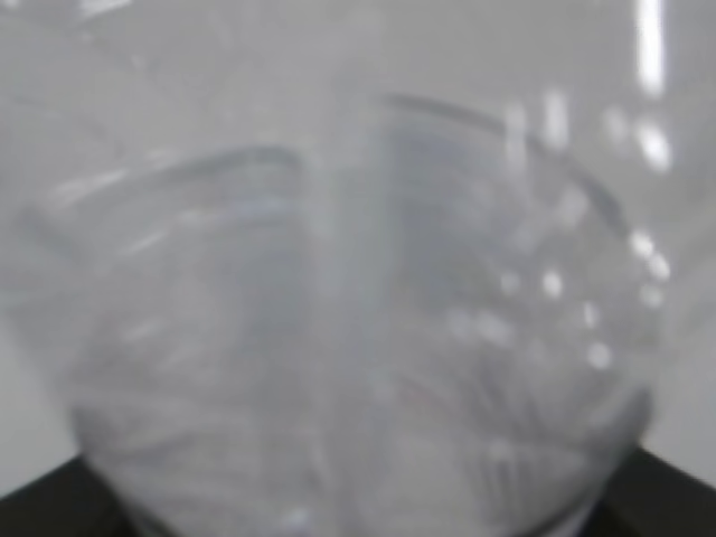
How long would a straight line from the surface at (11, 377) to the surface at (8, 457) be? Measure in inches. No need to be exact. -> Around 2 in
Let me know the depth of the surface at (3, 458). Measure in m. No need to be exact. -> Around 0.33 m
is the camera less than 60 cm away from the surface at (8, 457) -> Yes
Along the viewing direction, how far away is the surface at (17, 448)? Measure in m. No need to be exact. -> Around 0.33 m
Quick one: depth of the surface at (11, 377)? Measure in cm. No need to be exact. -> Around 33 cm
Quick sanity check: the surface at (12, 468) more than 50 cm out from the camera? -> No
